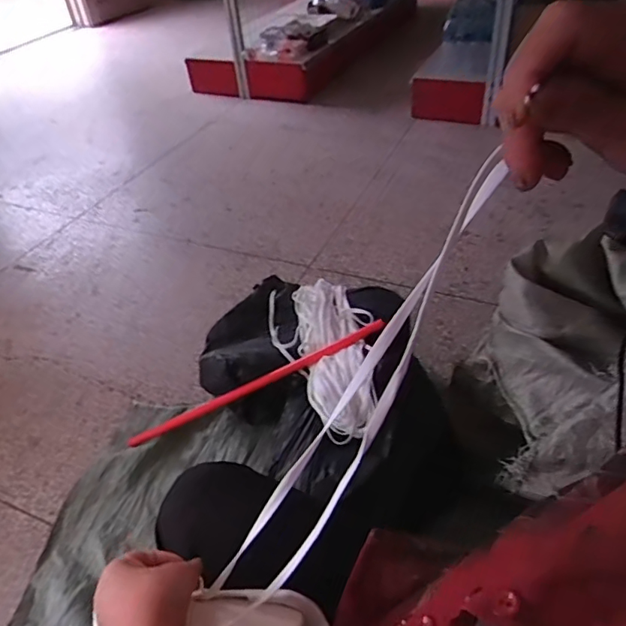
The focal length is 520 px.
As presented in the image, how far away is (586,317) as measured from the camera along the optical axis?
932mm

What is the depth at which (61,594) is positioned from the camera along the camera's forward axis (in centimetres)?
91.5

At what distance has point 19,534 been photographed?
102.0 centimetres

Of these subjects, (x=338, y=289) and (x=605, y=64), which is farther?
(x=338, y=289)

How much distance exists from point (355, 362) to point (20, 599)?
73.7 cm

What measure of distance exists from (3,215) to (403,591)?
2.194 m

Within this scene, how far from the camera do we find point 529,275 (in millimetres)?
1000

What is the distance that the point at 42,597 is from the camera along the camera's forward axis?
3.007 ft

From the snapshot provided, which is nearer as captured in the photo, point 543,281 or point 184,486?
point 184,486

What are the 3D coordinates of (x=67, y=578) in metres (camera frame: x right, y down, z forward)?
(-0.446, 0.481, 0.941)

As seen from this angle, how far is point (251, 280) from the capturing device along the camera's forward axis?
1609 millimetres

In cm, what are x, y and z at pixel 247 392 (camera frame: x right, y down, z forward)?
(-13.9, 17.0, 110.1)

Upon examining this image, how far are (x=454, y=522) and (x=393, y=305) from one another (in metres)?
0.443

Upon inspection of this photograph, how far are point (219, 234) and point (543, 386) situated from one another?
126.5 centimetres

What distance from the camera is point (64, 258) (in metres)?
1.790

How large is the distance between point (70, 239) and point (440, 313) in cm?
134.8

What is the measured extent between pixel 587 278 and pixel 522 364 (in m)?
0.226

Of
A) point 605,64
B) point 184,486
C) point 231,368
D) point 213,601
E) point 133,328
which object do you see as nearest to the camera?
point 605,64

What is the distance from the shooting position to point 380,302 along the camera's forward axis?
1.123 metres

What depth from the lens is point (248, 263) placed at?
66.86 inches

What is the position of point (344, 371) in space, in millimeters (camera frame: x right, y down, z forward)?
(60, 111, 973)

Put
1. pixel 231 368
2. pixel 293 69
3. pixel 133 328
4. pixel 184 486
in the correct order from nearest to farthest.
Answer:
pixel 184 486
pixel 231 368
pixel 133 328
pixel 293 69
